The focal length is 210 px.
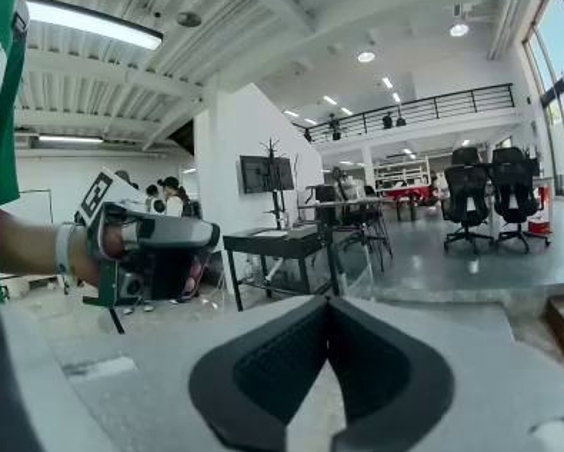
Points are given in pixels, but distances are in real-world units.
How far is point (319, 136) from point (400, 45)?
440.3 centimetres

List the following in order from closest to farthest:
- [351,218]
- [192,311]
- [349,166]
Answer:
1. [192,311]
2. [351,218]
3. [349,166]

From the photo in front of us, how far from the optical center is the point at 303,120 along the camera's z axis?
25.552ft

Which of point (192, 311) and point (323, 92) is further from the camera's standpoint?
point (323, 92)

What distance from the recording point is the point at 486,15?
88.29 inches

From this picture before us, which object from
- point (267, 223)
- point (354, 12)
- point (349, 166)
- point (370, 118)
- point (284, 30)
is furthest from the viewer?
point (349, 166)

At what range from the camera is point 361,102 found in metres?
6.50

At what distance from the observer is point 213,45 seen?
1.83 m

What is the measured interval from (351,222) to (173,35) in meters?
3.05

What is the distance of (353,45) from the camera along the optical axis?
5340 millimetres

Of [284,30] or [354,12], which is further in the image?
[284,30]

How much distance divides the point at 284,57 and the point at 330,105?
241.20 inches

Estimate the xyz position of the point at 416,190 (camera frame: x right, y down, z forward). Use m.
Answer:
(2.839, -0.693, 3.966)

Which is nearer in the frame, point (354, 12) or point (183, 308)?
point (354, 12)

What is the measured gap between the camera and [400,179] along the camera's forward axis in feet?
20.15

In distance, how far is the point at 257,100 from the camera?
4.00 m

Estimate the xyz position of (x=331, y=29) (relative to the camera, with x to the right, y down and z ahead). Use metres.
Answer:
(0.354, -1.697, 1.378)

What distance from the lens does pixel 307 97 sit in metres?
7.29

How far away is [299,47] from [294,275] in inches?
90.21

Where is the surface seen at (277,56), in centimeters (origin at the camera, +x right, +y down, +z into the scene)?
(-11.9, -168.5, 180.1)

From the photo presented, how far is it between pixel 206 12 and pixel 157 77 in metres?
1.27

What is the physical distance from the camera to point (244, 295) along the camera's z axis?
2697mm

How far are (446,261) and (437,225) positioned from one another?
6.049 feet
